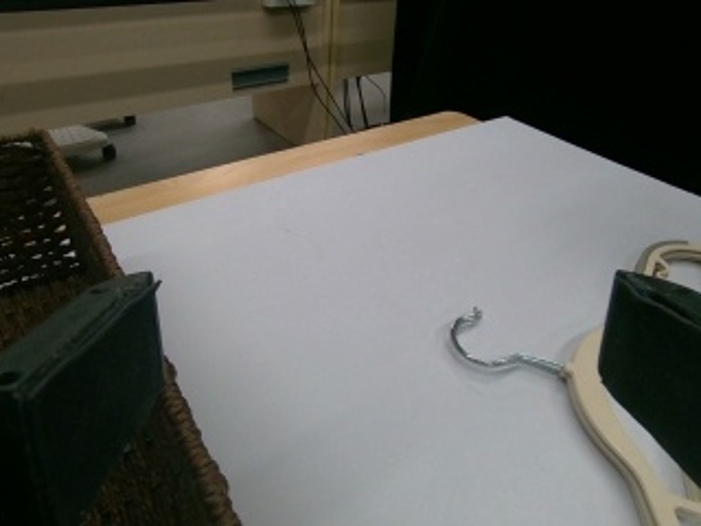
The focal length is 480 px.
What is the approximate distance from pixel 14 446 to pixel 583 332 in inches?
15.04

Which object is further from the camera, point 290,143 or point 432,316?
point 290,143

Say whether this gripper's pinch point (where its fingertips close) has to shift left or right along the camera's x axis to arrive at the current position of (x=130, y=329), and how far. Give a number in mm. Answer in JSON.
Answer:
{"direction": "left", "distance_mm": 43}

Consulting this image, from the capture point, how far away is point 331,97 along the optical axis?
1.776m

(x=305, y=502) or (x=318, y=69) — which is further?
(x=318, y=69)

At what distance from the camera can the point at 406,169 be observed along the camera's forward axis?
1.852ft

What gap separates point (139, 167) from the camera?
69.22 inches

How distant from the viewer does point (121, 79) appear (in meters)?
1.313

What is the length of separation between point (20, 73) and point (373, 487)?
1.378m

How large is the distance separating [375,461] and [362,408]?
36mm

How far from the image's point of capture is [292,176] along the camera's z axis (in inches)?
21.11

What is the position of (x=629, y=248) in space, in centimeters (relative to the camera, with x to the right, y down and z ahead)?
(26.7, -1.4, 46.3)

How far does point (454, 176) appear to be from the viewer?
562mm

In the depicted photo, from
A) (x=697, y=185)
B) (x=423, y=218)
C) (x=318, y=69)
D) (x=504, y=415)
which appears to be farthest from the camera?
(x=318, y=69)

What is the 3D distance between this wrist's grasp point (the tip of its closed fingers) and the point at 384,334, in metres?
0.242

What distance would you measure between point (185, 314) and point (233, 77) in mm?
1344

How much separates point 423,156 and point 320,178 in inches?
5.68

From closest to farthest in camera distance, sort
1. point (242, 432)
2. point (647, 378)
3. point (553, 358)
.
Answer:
point (647, 378)
point (242, 432)
point (553, 358)

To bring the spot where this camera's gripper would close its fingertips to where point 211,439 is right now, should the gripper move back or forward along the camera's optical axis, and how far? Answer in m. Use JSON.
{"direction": "forward", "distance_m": 0.157}

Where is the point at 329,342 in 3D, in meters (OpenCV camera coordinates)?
(-0.015, 0.057, 0.340)

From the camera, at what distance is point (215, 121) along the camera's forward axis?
2.156 meters

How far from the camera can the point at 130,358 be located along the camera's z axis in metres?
0.080

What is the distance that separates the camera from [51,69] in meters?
1.196

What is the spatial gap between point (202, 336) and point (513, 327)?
9.12 inches

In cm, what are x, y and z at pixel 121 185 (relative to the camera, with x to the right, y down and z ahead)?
(-81.1, -27.6, 164.5)

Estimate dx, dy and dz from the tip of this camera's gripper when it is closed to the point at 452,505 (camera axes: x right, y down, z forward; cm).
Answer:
(4.9, 12.1, 14.0)

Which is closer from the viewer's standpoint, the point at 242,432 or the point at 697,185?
the point at 242,432
